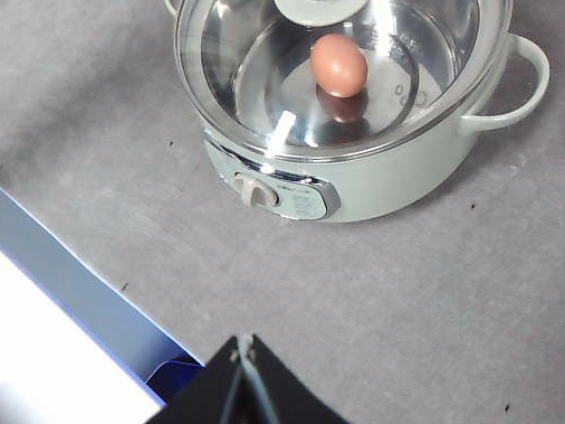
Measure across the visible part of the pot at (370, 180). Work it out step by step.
Real span ~ 23.6 cm
Edge pixels: (192, 104), (538, 104)
Apparent span = 538 - 192 = 346 px
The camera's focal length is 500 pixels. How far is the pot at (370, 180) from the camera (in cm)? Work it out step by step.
Depth = focal length * real span / apparent span = 500 * 23.6 / 346 = 34.1 cm
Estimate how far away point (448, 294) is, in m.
0.422
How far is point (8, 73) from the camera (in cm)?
61.9
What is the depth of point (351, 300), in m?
0.441
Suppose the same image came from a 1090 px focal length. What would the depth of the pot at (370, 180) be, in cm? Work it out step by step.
Depth = focal length * real span / apparent span = 1090 * 23.6 / 346 = 74.3 cm
